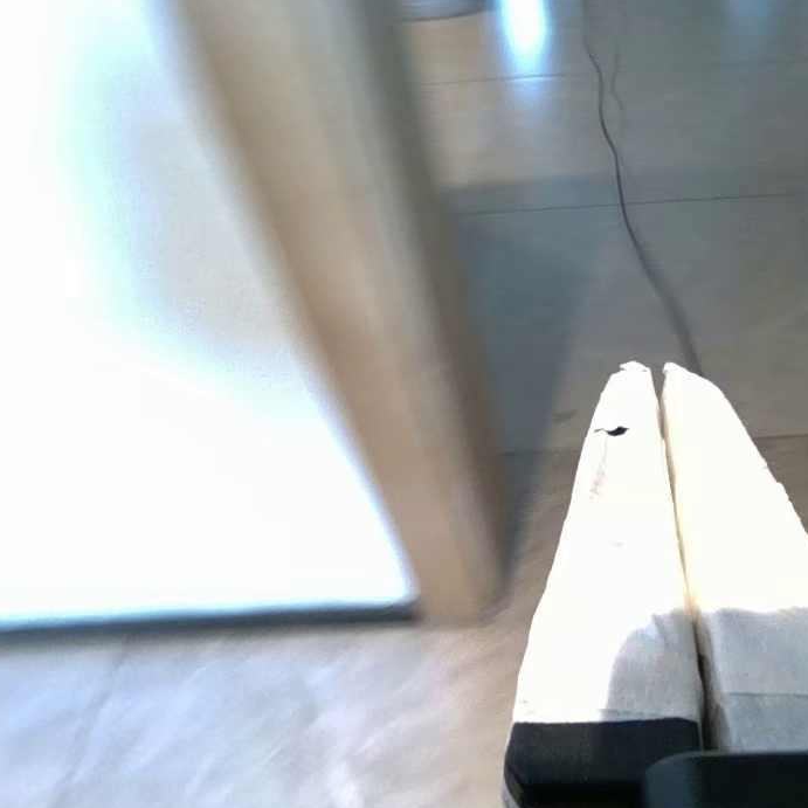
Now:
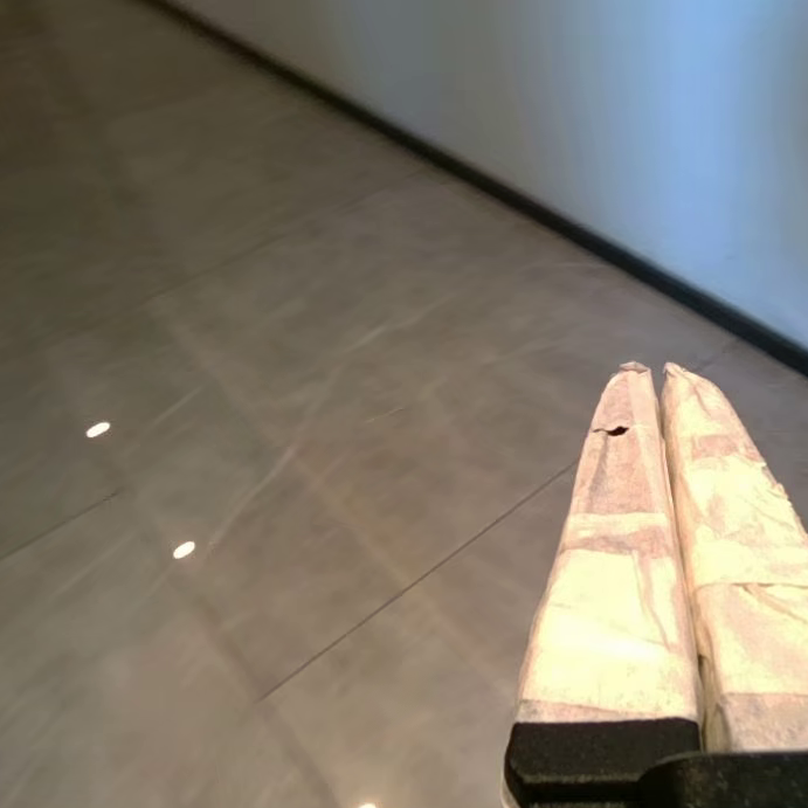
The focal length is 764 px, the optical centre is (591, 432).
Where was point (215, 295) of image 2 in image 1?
hidden
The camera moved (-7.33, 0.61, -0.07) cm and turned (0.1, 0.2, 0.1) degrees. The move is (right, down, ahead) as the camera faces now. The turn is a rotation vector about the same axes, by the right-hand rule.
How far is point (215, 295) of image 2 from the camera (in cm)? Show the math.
Match in image 1: hidden, so can't triangulate
Depth by eye ≈ 136.0 cm
